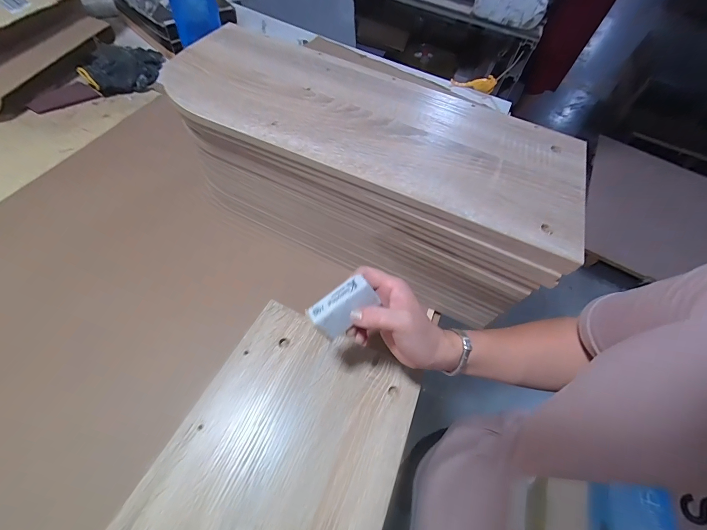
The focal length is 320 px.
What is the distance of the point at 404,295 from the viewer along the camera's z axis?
32.7cm

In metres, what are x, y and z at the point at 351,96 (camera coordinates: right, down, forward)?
(-0.003, -0.243, 0.458)

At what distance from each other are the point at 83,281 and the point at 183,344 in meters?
0.175

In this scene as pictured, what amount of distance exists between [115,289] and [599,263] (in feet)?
7.344

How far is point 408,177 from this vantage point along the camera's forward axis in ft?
1.249

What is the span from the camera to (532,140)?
45.5 centimetres

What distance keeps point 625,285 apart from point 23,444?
239.2 cm

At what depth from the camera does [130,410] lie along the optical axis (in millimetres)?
450

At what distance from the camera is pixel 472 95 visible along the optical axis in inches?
38.77

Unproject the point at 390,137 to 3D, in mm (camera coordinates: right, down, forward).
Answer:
(49, -168, 419)

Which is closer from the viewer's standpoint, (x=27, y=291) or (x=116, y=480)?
(x=116, y=480)

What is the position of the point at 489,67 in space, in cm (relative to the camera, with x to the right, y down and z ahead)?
(78.4, -114.1, 184.0)

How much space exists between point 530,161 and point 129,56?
2.998 feet

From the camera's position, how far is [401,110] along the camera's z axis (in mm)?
452

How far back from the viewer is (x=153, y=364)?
49.4 cm

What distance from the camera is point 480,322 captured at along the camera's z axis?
0.502m

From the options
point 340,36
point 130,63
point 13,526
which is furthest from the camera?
point 340,36

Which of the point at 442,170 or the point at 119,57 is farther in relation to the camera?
the point at 119,57

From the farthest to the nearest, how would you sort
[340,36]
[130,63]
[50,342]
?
[340,36], [130,63], [50,342]

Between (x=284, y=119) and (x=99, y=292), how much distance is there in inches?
15.45

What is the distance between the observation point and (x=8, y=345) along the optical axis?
42.0cm

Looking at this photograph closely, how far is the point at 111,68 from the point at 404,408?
0.944 metres

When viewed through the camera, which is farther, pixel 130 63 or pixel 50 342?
pixel 130 63
